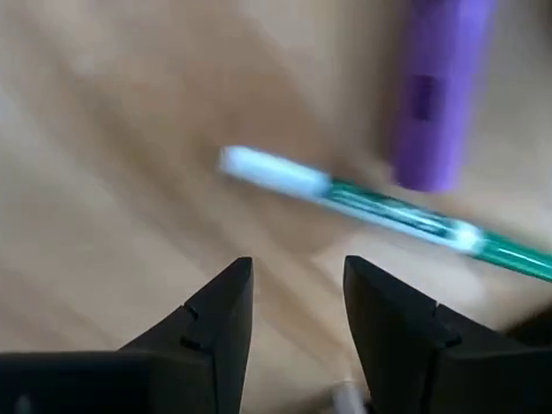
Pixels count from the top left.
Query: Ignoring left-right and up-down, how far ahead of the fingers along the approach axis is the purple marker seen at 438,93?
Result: 7 mm
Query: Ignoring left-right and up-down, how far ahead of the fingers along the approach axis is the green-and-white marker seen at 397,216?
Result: 20 mm
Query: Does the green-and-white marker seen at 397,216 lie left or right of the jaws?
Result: right
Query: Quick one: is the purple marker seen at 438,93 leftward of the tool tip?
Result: nope
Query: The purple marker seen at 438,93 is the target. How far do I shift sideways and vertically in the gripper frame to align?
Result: right 35 mm, then up 49 mm
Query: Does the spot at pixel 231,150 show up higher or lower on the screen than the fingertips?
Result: higher
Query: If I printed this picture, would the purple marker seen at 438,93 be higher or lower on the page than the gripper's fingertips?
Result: higher
